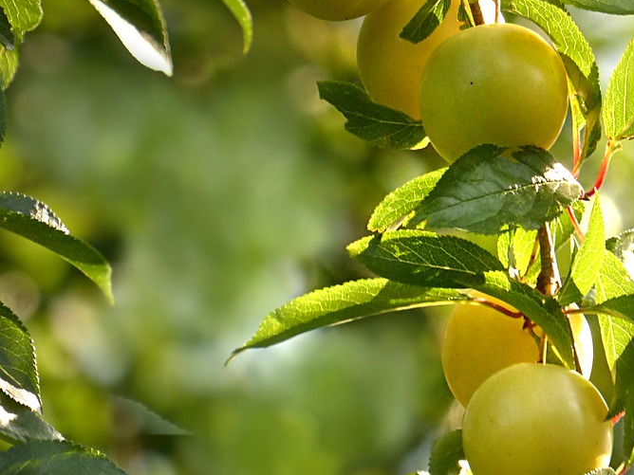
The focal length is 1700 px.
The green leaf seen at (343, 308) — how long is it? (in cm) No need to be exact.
5

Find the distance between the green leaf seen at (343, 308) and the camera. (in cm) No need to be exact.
35

